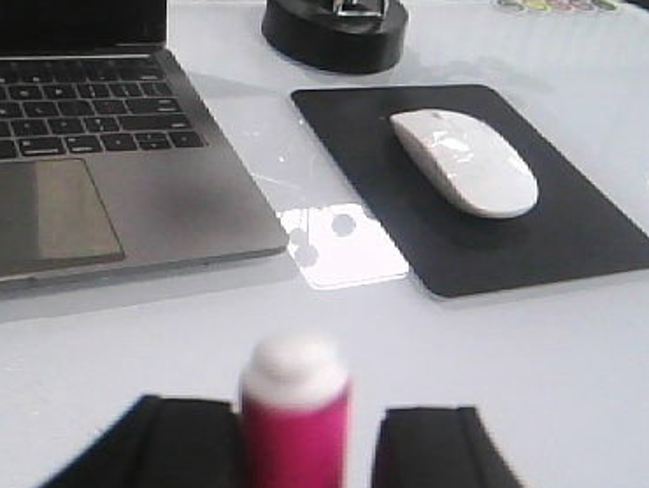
Find the depth of the spot at pixel 409,346. No need to be exact. Say it as you would aloud.
=> four hundred millimetres
Which lies at the greater depth: the spot at pixel 144,102 or the spot at pixel 271,334?
=> the spot at pixel 144,102
Compared with the spot at pixel 314,53, is the spot at pixel 551,446 closer to the camera? Write 1 for yes and 0 for no.
=> 1
More than 900 millimetres between the camera and the spot at pixel 630,409? Write 1 for yes and 0 for no.
=> 0
Can you tell how far the spot at pixel 413,67 is from the camera? No need to be exact. Say it as you would aloud.
=> six hundred forty-four millimetres
What's the length of the vector from the spot at pixel 271,334 to the spot at pixel 630,409? No need to be exact. Say it as you would aloud.
=> one hundred sixty-nine millimetres
